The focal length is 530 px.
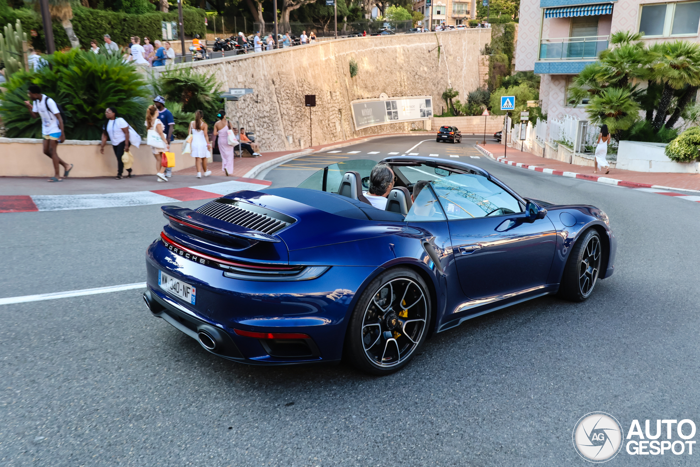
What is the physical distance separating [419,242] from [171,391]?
1.72 meters

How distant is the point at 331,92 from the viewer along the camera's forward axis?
46.0 meters

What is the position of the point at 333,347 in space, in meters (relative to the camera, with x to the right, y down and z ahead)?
(-0.09, 0.64, 3.00)

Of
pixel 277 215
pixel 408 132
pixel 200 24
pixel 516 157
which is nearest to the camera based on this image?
pixel 277 215

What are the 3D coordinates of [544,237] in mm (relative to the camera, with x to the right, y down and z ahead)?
(1596, 31, 4387)

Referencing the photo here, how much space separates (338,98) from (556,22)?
21031 millimetres

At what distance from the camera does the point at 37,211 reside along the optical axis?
8.20 meters

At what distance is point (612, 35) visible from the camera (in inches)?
877

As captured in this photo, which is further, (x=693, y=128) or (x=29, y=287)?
(x=693, y=128)

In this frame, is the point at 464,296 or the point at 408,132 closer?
the point at 464,296

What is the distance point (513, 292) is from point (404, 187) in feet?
4.01

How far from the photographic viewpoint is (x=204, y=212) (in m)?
3.67

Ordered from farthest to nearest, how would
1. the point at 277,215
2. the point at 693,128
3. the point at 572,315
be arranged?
the point at 693,128 > the point at 572,315 > the point at 277,215

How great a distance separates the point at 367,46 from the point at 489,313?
55.4 metres

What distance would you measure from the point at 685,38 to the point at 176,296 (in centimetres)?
3000

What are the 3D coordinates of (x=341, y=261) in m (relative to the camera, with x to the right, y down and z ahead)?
(-0.05, 0.16, 3.03)

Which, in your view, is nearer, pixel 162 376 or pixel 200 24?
pixel 162 376

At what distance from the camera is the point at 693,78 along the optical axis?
19.1 m

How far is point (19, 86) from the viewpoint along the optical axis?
1260 centimetres

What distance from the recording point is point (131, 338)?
3.73 m

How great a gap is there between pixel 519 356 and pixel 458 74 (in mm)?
69168

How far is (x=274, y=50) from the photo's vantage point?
3475 centimetres

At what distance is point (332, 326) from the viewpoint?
2947 mm
